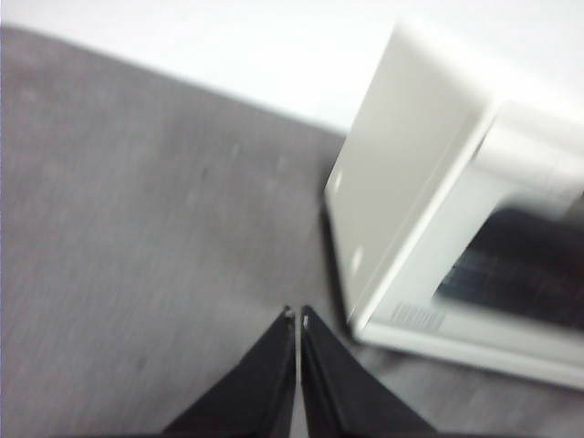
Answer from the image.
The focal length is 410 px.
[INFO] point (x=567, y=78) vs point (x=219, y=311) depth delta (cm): 37
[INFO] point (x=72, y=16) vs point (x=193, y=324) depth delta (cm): 32
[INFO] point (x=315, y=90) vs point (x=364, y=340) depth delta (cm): 35
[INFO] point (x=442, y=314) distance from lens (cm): 30
